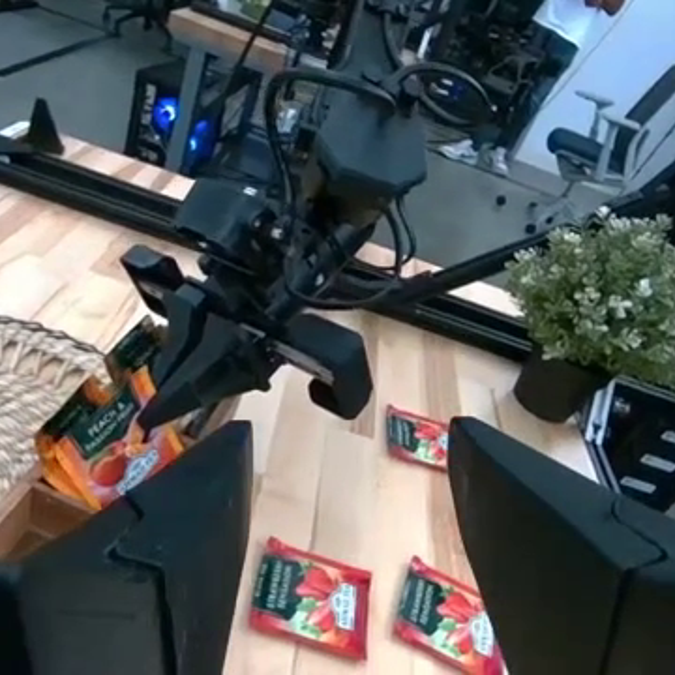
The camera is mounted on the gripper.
From the fingertips, the distance to the red tea sachet at (310, 589) comes to 31.3 cm.
